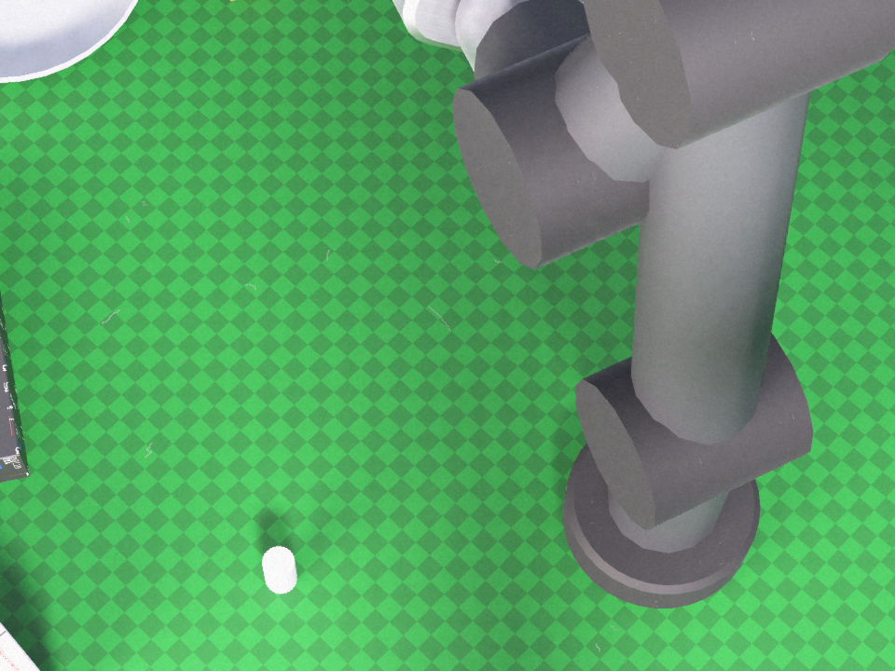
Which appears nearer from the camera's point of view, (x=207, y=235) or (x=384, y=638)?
(x=384, y=638)

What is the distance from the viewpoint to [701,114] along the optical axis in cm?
72.4

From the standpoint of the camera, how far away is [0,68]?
1261 millimetres

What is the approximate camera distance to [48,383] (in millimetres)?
1183

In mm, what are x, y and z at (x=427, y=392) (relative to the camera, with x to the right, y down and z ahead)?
(-12, 34, 1186)

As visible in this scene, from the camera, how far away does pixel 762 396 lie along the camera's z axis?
3.219 ft

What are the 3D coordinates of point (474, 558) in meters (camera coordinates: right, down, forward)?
(0.015, 0.129, 1.143)

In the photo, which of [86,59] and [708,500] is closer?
[708,500]

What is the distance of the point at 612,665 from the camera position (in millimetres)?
1118

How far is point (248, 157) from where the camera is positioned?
4.106ft

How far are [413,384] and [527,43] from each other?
0.359 meters

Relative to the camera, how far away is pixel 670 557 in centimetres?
110.9

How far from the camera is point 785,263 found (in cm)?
122.9

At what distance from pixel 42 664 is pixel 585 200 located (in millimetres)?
471

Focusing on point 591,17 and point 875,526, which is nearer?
point 591,17

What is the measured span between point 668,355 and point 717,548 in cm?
23.0

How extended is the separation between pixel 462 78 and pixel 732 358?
42.6cm

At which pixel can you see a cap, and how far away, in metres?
(280, 569), 1.106 metres
